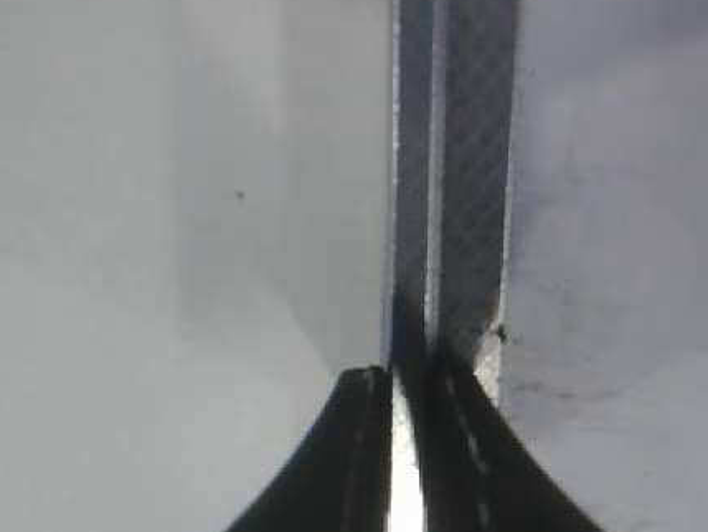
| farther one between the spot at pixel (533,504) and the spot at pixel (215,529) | the spot at pixel (215,529) |
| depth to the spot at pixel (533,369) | 12 centimetres |
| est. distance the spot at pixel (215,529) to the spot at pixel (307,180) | 6 centimetres |
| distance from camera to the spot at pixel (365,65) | 11 centimetres |
